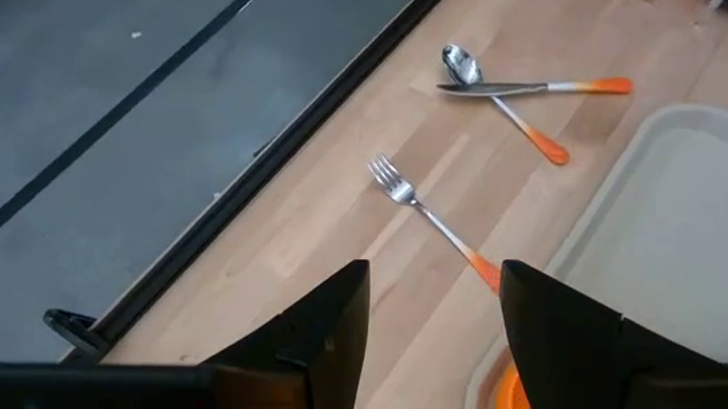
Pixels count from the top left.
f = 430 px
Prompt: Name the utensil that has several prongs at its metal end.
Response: It is a fork.

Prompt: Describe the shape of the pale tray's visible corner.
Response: The tray's visible corner is rounded.

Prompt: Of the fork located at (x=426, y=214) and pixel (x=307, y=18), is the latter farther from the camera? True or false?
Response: True.

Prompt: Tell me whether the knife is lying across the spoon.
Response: Yes, it is.

